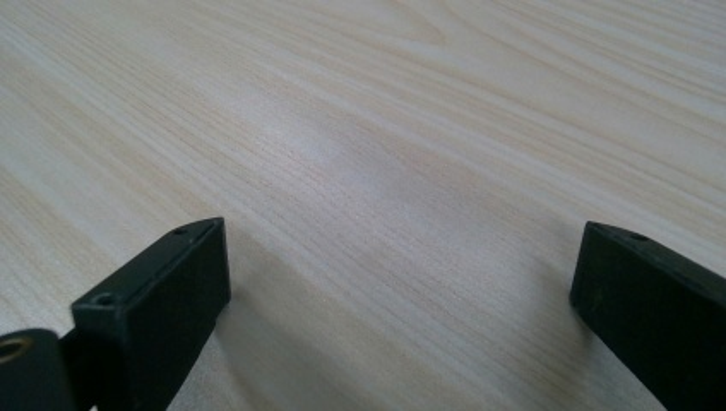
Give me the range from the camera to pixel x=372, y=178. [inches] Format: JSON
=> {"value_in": 4.6}
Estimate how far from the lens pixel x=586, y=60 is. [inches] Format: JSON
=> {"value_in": 5.5}
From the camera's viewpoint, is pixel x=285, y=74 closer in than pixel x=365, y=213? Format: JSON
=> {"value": false}
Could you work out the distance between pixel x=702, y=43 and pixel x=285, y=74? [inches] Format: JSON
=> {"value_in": 6.3}
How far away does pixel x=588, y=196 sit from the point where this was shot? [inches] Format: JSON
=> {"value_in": 4.4}
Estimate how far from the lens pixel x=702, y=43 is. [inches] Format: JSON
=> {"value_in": 5.7}
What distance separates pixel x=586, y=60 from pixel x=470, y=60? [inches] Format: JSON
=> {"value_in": 1.7}
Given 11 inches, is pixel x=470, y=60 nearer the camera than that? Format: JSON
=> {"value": true}
